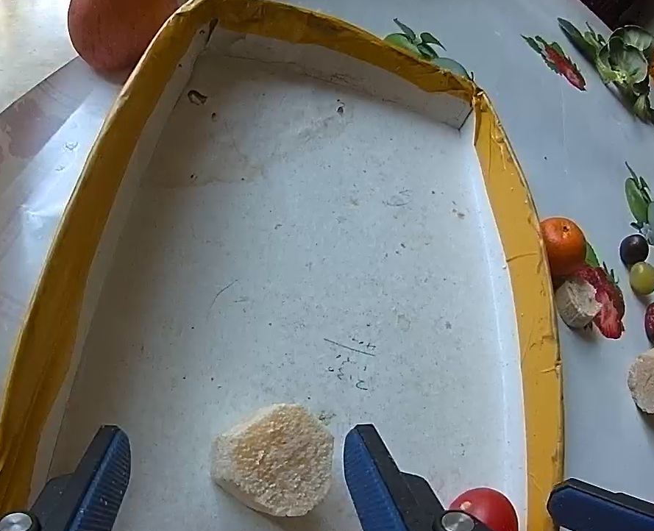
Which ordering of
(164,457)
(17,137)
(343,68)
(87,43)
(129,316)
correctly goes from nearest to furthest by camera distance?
(164,457) → (129,316) → (17,137) → (87,43) → (343,68)

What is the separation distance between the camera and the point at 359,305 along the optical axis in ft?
0.636

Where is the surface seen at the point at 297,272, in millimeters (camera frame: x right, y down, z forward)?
(-12, 3, 192)

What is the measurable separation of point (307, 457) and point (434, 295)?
11.4 centimetres

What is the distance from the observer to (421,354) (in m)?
0.191

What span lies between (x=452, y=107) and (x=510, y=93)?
3.95 inches

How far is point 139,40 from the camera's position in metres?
0.220

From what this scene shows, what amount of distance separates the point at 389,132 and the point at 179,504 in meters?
0.228

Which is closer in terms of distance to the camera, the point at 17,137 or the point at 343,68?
the point at 17,137

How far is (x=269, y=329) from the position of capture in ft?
0.569

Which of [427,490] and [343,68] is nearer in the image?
[427,490]

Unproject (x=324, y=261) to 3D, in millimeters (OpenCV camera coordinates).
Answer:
(-1, -2, 200)

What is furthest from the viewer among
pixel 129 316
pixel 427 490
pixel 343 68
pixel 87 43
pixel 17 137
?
pixel 343 68

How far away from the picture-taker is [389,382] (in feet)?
0.587

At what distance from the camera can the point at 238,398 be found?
0.155 metres

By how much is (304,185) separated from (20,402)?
6.37 inches

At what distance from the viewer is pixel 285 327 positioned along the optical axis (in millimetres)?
176

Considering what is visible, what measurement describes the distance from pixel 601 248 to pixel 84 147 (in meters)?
0.347

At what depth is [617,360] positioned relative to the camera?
0.806ft

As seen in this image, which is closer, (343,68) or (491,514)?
(491,514)

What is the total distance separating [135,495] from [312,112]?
8.45 inches

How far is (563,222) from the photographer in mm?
243

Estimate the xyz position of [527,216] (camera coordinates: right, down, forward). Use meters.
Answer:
(0.102, -0.026, 0.213)
